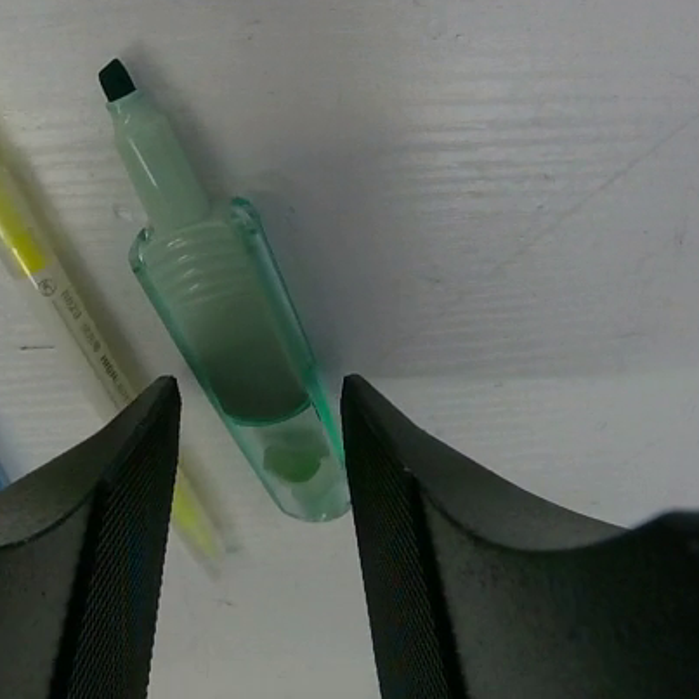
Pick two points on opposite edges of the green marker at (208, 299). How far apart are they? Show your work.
Actual size ≈ 2.5 cm
Opposite edges: (165, 325), (272, 261)
Size in pixels = √((272 − 165)² + (325 − 261)²) = 125 px
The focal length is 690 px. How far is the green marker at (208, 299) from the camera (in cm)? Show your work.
Depth = focal length × actual size ÷ size in pixels = 690 × 2.5 ÷ 125 = 13.8 cm
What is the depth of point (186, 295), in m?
0.129
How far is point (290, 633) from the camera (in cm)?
20.6
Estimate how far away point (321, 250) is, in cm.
14.2
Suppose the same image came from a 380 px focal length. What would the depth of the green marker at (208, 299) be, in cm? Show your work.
Depth = focal length × actual size ÷ size in pixels = 380 × 2.5 ÷ 125 = 7.6 cm
